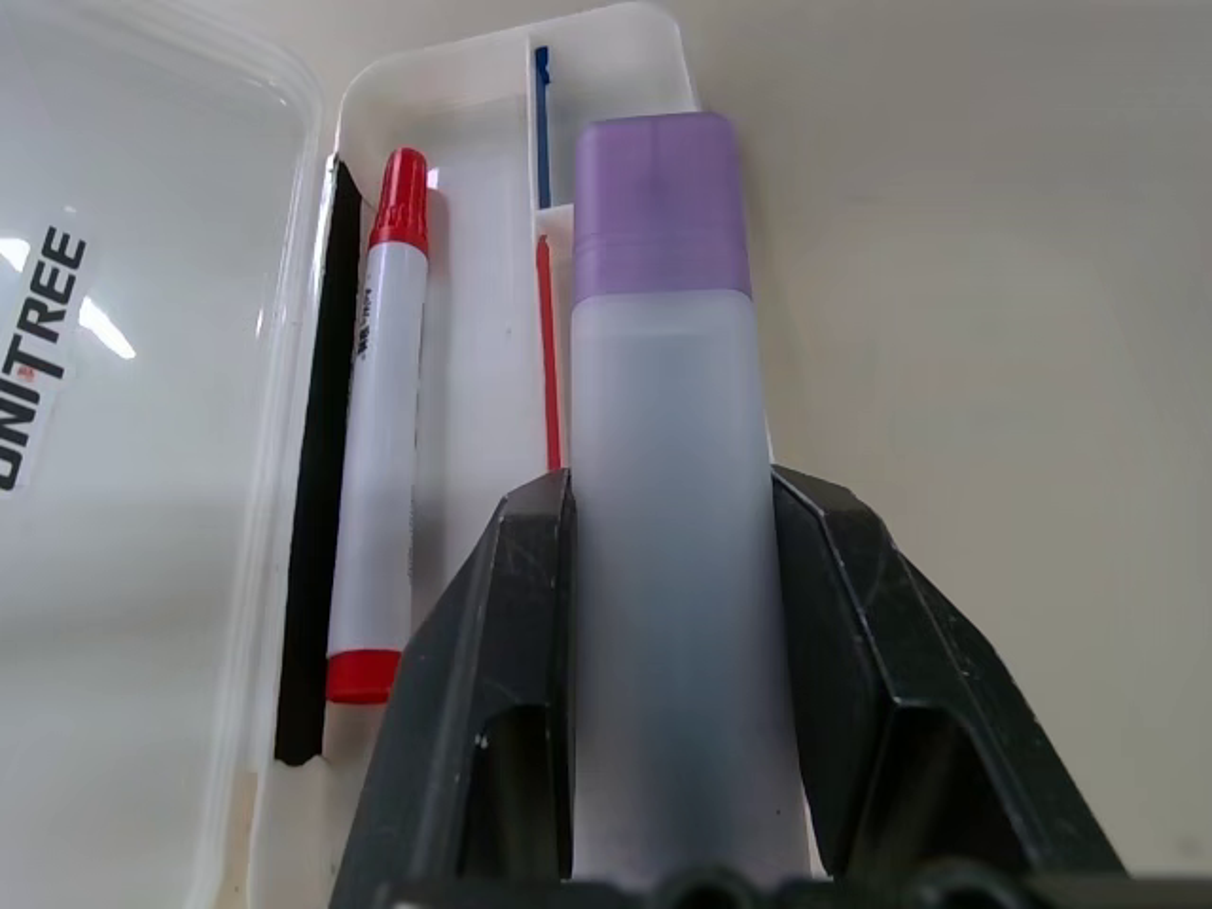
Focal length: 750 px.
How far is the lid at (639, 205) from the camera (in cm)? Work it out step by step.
Physical span ≈ 2.4 cm
Endpoints: (577, 208), (743, 202)
Span in the image = √((743 - 577)² + (208 - 202)²) = 166 px
Depth = focal length × physical span / span in the image = 750 × 2.4 / 166 = 10.8 cm
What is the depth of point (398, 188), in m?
0.17
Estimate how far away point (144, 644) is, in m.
0.12
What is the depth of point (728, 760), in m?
0.08
